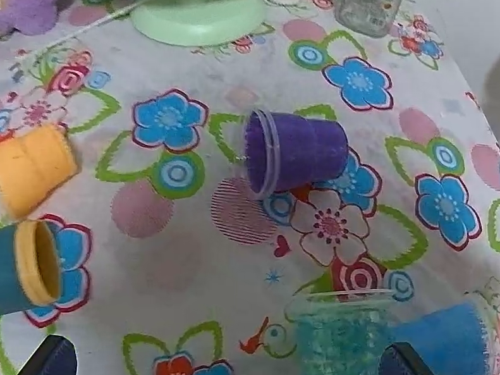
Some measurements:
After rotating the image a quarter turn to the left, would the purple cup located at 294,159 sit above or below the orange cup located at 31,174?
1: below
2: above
2

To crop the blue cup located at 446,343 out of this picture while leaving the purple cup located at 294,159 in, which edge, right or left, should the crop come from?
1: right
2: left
1

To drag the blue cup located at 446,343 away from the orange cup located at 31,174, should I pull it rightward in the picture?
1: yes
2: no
1

